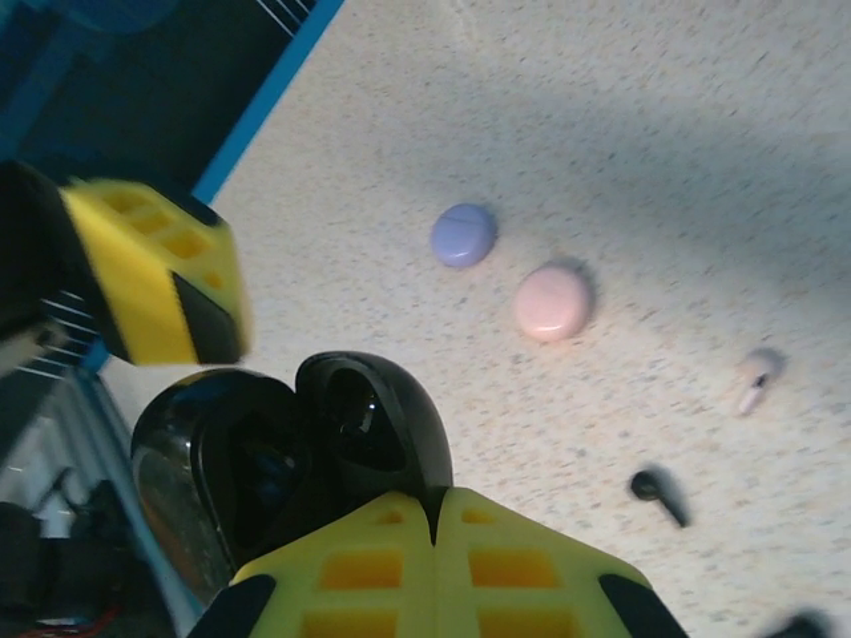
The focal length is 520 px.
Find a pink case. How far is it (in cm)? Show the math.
Position in the image: (553, 302)
Endpoints: (515, 303), (589, 303)
Size in the image = 589 − 515 = 74 px
Real size ≈ 4.6 cm
Depth = focal length × real size ÷ size in the image = 520 × 4.6 ÷ 74 = 32.3 cm
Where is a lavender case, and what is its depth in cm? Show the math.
Position in the image: (463, 234)
Endpoints: (431, 235), (497, 235)
Size in the image = 497 − 431 = 66 px
Real size ≈ 4.9 cm
Depth = focal length × real size ÷ size in the image = 520 × 4.9 ÷ 66 = 38.6 cm
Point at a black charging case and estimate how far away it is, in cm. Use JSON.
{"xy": [299, 452], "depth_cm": 9.3}
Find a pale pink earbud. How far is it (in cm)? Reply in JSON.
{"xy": [759, 375], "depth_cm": 25.4}
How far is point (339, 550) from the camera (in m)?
0.070
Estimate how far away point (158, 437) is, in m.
0.084
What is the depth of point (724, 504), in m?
0.254
